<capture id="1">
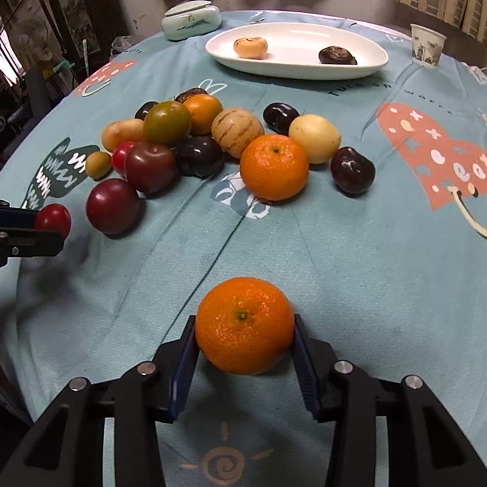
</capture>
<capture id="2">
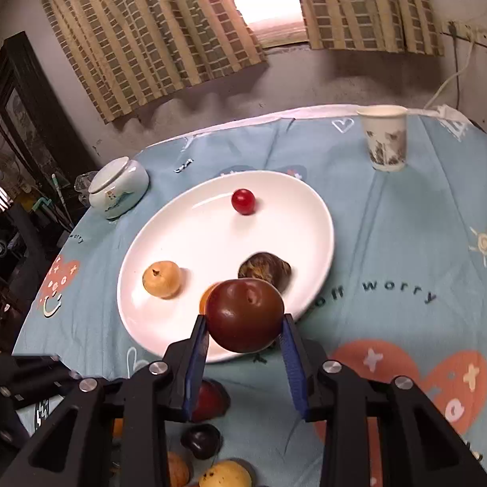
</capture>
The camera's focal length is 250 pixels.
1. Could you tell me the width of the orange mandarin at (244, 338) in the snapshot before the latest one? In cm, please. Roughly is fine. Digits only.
4
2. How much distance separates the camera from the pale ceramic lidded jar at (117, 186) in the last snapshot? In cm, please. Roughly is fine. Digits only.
40
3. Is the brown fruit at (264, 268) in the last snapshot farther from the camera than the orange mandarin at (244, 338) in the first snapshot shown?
Yep.
